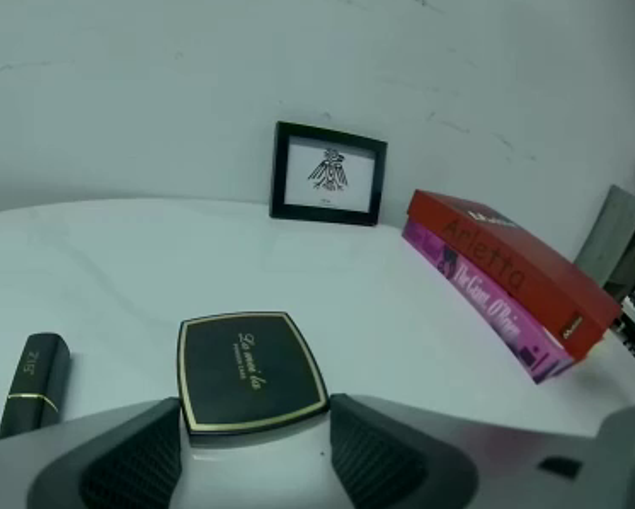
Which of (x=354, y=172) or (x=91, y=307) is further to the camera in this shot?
(x=354, y=172)

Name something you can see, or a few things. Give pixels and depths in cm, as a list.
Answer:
- compact (249,373): 10.3 cm
- lipstick (34,383): 5.6 cm

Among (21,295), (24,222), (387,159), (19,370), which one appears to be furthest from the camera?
(387,159)

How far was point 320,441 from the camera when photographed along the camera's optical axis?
0.343 ft

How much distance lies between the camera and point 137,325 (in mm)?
124

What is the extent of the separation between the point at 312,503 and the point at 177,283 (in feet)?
0.519

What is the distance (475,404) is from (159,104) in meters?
0.398

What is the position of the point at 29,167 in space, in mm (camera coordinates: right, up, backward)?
(-357, 127, -194)

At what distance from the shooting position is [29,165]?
0.193 meters

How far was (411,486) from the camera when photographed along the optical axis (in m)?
0.047

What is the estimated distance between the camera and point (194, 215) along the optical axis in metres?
0.267

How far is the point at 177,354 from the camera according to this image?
3.95 inches

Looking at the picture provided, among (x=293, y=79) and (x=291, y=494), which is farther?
(x=293, y=79)

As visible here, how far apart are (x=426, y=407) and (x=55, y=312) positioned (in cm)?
23.9

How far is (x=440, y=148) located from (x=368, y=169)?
0.446 feet

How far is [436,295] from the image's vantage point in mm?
252

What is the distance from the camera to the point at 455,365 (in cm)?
17.5

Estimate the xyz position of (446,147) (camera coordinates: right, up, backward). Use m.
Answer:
(0.204, 0.164, -0.387)
